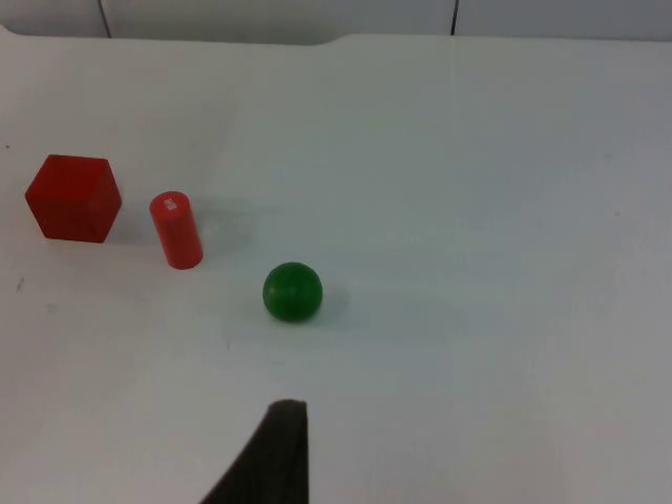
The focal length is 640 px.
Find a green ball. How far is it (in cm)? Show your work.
Location: (292, 291)
Edges: (263, 292), (322, 292)
Apparent size = 322 − 263 = 59 px
Physical size ≈ 4.3 cm
Distance = focal length × physical size ÷ apparent size = 640 × 4.3 ÷ 59 = 46.6 cm
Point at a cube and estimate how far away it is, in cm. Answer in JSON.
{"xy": [72, 198], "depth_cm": 48.9}
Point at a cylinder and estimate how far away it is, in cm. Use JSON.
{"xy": [175, 230], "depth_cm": 47.1}
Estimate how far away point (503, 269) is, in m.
0.51
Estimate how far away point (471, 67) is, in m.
0.69
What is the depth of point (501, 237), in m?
0.53
